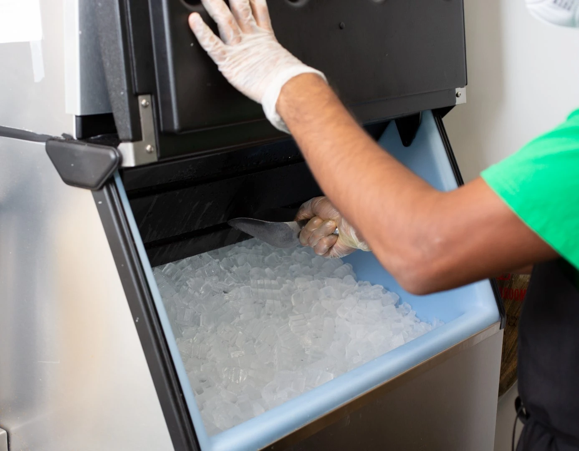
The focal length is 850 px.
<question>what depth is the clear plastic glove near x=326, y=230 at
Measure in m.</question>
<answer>approx. 1.577 meters</answer>
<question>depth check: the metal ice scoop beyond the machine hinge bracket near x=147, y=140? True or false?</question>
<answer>true</answer>
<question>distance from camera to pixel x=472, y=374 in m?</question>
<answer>approx. 1.493 meters</answer>
